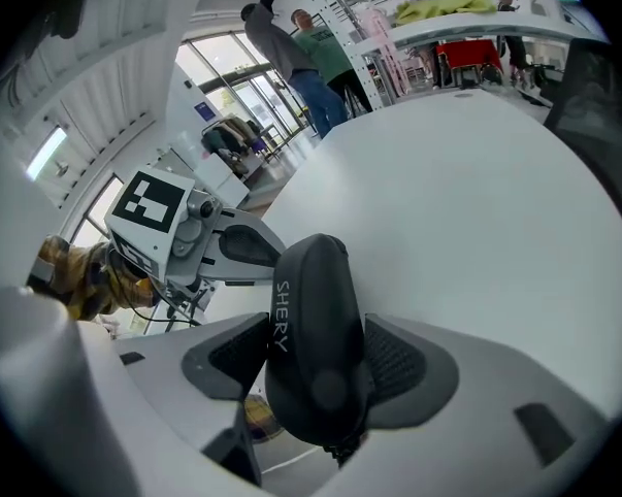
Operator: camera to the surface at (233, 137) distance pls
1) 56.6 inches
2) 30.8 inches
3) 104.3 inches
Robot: 3
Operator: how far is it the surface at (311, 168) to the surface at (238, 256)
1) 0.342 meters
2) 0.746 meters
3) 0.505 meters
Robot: 1
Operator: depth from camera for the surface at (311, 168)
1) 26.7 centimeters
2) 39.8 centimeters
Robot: 2
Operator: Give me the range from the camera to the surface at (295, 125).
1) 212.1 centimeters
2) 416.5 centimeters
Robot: 2
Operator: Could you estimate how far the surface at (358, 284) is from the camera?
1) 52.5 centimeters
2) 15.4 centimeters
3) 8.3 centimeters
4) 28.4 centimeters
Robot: 2
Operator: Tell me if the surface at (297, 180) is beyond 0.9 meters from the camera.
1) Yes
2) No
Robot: 2
